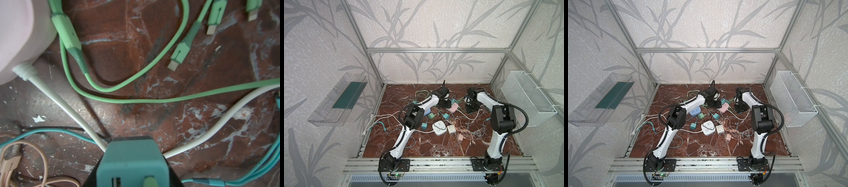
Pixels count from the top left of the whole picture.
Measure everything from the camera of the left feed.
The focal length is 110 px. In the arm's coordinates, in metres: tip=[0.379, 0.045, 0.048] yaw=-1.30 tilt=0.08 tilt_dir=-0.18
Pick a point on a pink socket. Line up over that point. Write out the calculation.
Pink socket: pixel (6, 41)
Spot straight below the gripper: (128, 128)
Gap right in the picture ≈ -0.075 m
Gap up in the picture ≈ 0.086 m
Picture right, in the arm's axes = (cos(yaw), sin(yaw)) = (cos(-1.30), sin(-1.30)) = (0.267, -0.964)
Picture up, in the arm's axes = (-sin(yaw), cos(yaw)) = (0.964, 0.267)
Move = gap right * picture right + gap up * picture up = -0.075 * (0.267, -0.964) + 0.086 * (0.964, 0.267) = (0.063, 0.095) m
Target = tip + move = (0.379, 0.045) + (0.063, 0.095) = (0.442, 0.140) m
Distance to move = sqrt(0.063^2 + 0.095^2) = 0.114 m
Lined up before the move (within 0.02 m)? 0.114 >= 0.02, so no
